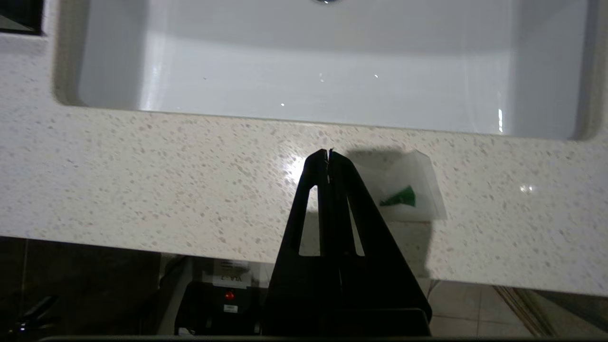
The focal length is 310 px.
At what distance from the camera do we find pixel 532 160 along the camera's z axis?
0.26 metres

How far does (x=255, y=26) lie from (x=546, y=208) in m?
0.40

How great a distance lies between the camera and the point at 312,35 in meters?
0.42

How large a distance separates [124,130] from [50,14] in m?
0.14

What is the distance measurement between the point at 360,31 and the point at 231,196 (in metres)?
0.29

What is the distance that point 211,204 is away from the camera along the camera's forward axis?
0.28m

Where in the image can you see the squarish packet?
(406, 193)

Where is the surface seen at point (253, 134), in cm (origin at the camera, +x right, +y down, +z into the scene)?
(-4.6, -3.3, 27.7)

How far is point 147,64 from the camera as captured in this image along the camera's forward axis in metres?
0.42

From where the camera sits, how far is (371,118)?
0.39 meters

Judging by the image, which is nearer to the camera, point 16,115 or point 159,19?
point 16,115

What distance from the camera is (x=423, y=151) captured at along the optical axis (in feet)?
0.87

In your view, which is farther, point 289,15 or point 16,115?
point 289,15

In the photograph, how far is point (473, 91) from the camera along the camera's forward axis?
0.39 meters

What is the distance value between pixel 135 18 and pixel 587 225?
54.3cm

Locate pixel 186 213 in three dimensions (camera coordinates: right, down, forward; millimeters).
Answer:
(-109, 40, 281)

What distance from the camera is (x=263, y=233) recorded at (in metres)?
0.28
